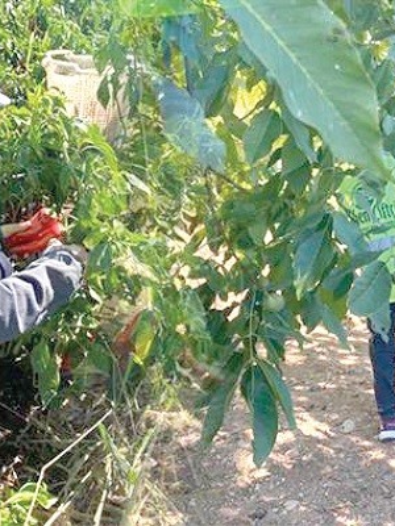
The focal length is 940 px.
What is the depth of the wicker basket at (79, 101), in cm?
231.2
